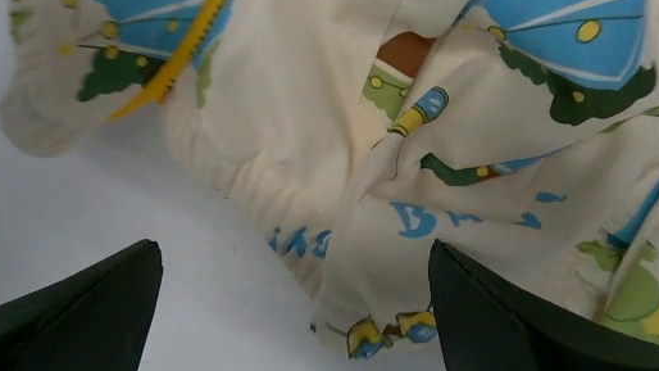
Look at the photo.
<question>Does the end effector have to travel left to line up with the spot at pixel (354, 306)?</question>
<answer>no</answer>
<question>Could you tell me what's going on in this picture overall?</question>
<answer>A crumpled cream cloth printed with blue, green, yellow and brown shapes and some blue lettering is spread on a plain pale surface. Two dark gripper fingers reach in from the lower left and lower right. A yellow strip crosses the cloth near the upper left.</answer>
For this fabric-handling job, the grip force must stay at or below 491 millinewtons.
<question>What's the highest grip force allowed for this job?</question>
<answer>The highest grip force allowed is 491 millinewtons.</answer>
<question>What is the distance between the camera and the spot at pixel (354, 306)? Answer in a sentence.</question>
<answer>Looking through the camera, the spot at pixel (354, 306) is about 7.8 inches away.</answer>
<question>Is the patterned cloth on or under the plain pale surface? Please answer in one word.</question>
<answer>On</answer>
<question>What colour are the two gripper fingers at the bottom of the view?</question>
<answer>Black</answer>
